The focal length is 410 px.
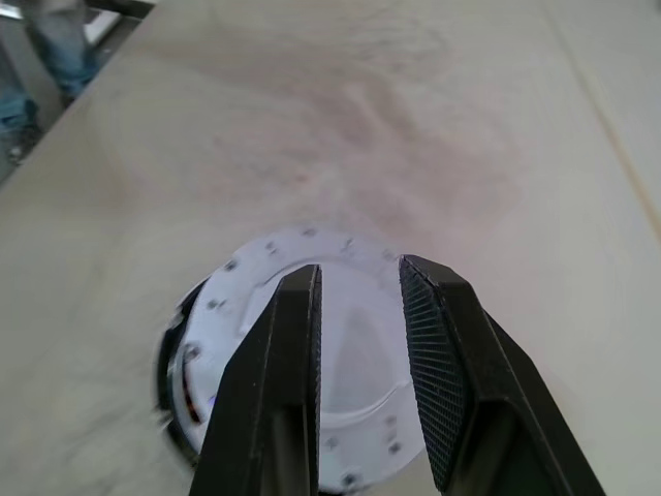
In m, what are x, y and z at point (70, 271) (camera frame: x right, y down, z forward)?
(-0.104, 0.010, 0.165)

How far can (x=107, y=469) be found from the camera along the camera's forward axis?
130 mm

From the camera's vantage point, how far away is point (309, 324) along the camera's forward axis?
2.72 inches

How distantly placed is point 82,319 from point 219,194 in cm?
8.6

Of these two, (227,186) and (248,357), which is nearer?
(248,357)

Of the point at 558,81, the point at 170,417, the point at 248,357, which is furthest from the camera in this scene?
the point at 558,81

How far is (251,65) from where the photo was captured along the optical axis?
11.19 inches

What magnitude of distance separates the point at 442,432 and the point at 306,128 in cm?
21.5

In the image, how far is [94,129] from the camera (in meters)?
0.220

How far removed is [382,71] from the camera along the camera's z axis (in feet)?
1.021

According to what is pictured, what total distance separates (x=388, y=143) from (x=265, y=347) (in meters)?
0.217

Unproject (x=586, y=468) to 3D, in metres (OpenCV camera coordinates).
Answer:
(0.036, 0.030, 0.055)

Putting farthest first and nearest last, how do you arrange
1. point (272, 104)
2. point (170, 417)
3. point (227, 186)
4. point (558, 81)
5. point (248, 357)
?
point (558, 81), point (272, 104), point (227, 186), point (170, 417), point (248, 357)

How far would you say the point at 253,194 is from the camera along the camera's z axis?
21.3 cm

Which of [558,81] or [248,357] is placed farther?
[558,81]

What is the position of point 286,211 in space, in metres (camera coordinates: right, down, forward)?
(-0.020, -0.019, 0.211)

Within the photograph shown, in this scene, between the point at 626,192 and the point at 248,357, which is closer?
the point at 248,357

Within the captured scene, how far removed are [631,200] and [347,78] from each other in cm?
20.9

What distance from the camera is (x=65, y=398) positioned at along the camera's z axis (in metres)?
0.139

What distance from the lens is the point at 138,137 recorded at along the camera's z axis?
222 millimetres

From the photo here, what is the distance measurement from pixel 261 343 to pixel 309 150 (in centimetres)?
18.9

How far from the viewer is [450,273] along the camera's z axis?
0.270 feet

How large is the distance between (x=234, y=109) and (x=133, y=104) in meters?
0.058
